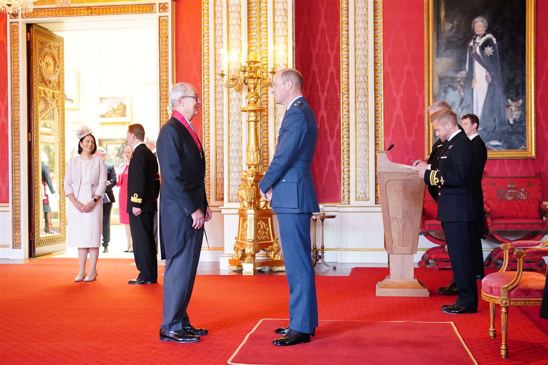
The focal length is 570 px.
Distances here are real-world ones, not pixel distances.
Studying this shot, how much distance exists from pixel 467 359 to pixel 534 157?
4.84 meters

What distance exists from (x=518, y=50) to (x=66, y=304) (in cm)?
606

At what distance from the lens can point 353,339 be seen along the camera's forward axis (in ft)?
11.7

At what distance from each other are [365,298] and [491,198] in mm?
3011

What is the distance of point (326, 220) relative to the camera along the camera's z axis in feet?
24.9

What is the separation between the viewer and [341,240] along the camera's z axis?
7.53 meters

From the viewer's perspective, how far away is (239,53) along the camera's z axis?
7.11 metres

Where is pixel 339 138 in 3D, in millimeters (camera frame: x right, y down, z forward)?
(870, -582, 7621)

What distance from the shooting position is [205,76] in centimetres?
768

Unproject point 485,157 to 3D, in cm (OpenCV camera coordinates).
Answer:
(188, -22, 510)

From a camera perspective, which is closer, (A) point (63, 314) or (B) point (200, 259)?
(A) point (63, 314)

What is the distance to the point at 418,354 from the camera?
3.23 metres

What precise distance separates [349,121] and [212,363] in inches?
195

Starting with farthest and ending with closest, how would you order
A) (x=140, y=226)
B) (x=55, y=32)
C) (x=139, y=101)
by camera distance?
(x=139, y=101) > (x=55, y=32) > (x=140, y=226)

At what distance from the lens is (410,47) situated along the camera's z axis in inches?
295

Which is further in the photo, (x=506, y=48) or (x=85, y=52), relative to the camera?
(x=85, y=52)

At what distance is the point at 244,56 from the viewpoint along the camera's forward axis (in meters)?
7.07

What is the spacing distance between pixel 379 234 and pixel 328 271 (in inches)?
42.7

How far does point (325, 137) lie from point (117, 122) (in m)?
6.90

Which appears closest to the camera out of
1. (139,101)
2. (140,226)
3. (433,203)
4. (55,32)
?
(140,226)

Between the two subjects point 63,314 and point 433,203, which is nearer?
point 63,314

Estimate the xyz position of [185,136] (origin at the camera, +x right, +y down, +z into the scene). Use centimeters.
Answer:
(-55, -29, 358)

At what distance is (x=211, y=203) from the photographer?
304 inches
